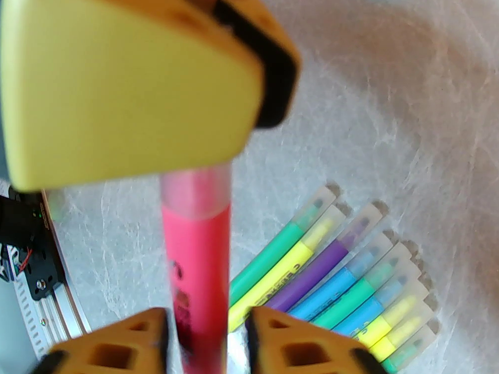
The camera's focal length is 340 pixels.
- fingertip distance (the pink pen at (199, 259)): 36 mm
